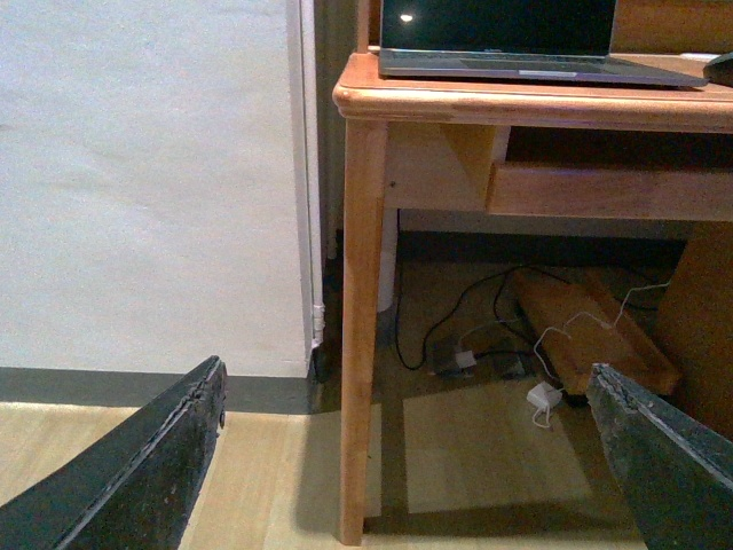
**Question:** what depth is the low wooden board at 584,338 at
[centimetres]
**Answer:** 114.5 cm.

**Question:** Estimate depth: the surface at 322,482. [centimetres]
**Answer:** 88.1 cm.

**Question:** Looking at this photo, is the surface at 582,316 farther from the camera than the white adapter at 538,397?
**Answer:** Yes.

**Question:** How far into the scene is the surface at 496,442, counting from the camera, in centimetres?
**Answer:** 97.0 cm.

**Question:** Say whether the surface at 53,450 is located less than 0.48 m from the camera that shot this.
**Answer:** No.

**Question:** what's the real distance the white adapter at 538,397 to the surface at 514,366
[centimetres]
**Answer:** 12.1 cm.

